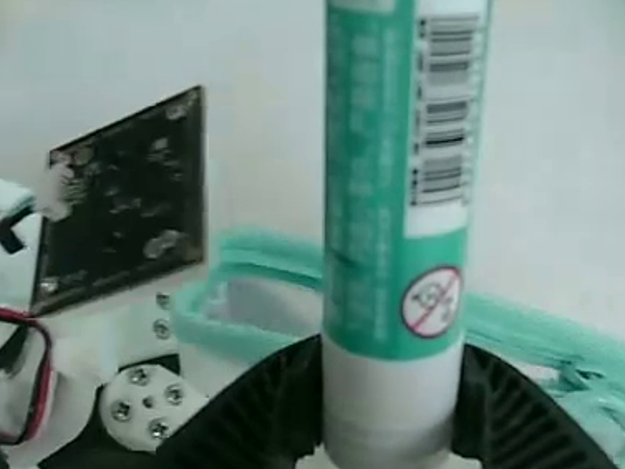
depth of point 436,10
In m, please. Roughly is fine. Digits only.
0.09
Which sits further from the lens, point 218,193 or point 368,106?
point 218,193
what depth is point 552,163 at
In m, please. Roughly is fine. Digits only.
0.46
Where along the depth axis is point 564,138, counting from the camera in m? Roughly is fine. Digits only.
0.47
